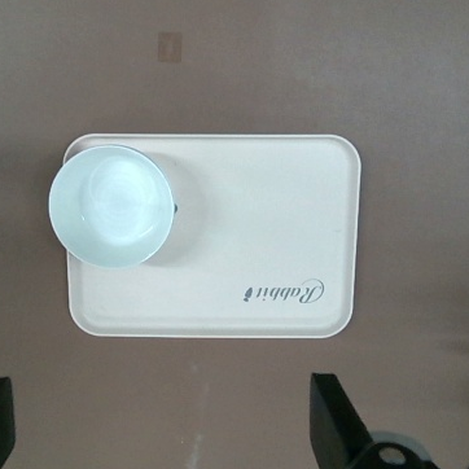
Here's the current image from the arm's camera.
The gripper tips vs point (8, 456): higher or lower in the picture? higher
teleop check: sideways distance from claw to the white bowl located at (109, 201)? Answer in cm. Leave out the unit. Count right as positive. -7.9
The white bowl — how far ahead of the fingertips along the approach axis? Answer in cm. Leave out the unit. 35.3
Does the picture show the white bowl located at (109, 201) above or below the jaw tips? above
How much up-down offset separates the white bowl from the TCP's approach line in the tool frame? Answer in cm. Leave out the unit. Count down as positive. -2.5
